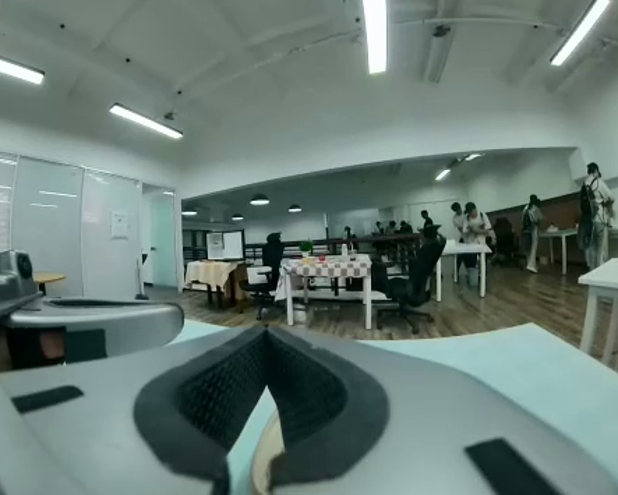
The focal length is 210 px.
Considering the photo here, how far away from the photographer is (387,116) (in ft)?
9.47

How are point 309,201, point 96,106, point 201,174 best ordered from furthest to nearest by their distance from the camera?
point 309,201, point 201,174, point 96,106

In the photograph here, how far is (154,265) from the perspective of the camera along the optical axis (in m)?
3.86

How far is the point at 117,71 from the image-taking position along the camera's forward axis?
1471mm

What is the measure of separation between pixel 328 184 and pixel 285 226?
149.5 centimetres

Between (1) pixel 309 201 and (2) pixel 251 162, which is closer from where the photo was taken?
(2) pixel 251 162

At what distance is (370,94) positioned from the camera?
2884mm

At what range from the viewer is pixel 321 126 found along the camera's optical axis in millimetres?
3140

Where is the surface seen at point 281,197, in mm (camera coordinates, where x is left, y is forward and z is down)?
(689, 5199, -1273)

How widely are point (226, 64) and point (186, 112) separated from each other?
1.21 meters

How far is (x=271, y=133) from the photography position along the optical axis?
3346 mm

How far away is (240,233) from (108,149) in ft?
9.07

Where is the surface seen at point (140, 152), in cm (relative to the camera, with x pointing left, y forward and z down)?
(307.3, 286.2, -172.9)

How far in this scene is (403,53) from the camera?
88.36 inches

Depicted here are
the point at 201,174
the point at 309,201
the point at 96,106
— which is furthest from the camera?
the point at 309,201

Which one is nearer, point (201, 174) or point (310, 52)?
point (310, 52)

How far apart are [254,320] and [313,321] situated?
2.430ft

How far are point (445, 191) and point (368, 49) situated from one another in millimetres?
3971

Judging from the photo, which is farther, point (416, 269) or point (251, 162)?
point (251, 162)

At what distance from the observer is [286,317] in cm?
264.2

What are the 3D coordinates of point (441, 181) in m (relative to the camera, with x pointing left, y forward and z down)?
(-3.115, 4.496, -1.427)

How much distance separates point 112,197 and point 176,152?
5.930ft

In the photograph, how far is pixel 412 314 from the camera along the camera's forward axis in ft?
7.37
